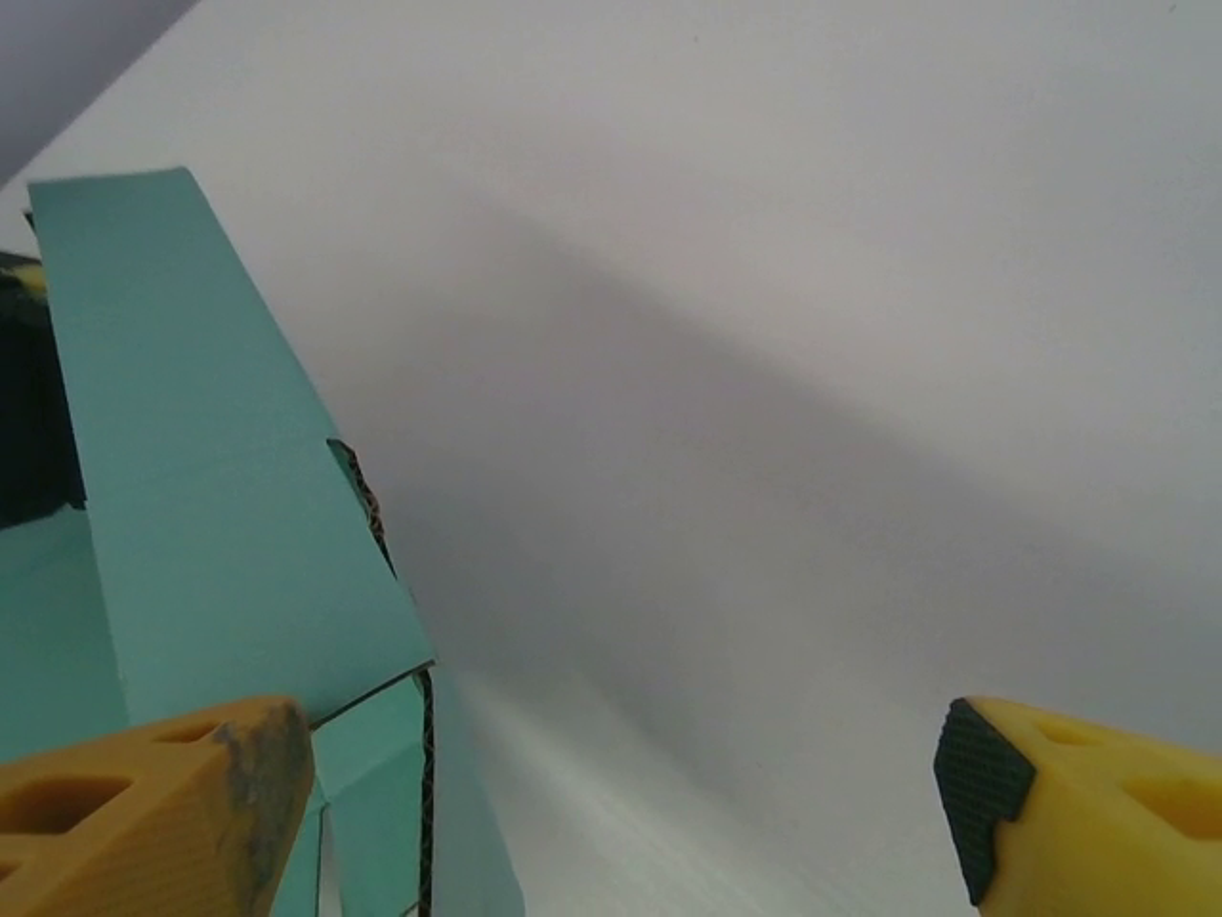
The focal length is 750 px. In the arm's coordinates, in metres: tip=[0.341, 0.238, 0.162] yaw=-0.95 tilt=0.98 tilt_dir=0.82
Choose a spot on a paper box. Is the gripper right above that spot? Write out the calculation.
Paper box: pixel (191, 440)
Where the gripper would land: (765, 806)
Gap right in the image ≈ -0.087 m
Gap up in the image ≈ 0.059 m
Image right, in the arm's axes = (cos(yaw), sin(yaw)) = (cos(-0.95), sin(-0.95)) = (0.582, -0.813)
Image up, in the arm's axes = (-sin(yaw), cos(yaw)) = (0.813, 0.582)
Move = gap right · image right + gap up · image up = -0.087 · (0.582, -0.813) + 0.059 · (0.813, 0.582) = (-0.003, 0.105) m
New position = tip + move = (0.341, 0.238) + (-0.003, 0.105) = (0.338, 0.343) m
Length of the move = √((-0.003)² + 0.105²) = 0.105 m
Lined up (within 0.02 m)? 0.105 ≥ 0.02, so no
